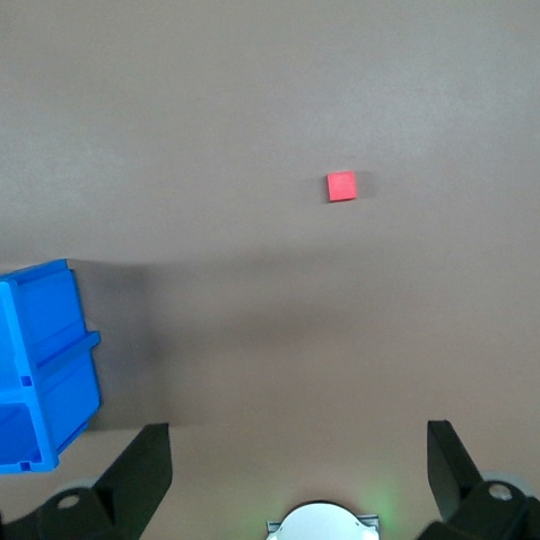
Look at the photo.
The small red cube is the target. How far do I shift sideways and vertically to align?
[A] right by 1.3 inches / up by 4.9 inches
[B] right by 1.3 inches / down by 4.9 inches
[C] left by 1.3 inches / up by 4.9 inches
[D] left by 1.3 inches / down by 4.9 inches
[A] right by 1.3 inches / up by 4.9 inches
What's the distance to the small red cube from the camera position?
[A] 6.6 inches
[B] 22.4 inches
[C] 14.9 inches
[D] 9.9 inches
[B] 22.4 inches
